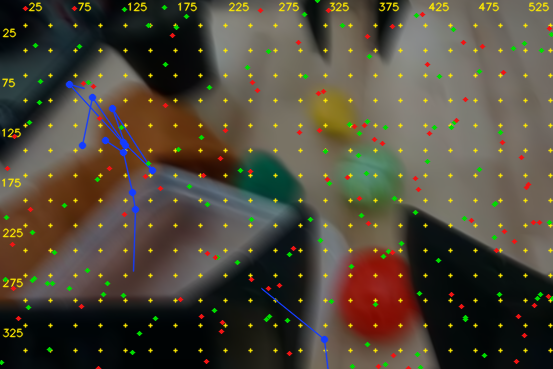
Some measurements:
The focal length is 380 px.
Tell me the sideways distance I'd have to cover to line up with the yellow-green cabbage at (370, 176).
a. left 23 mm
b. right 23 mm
b
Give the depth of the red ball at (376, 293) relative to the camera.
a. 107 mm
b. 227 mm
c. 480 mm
b
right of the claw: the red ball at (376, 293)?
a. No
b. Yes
b
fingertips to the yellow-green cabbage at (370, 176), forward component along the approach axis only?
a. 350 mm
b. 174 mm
b
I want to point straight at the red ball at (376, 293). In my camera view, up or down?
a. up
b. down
b
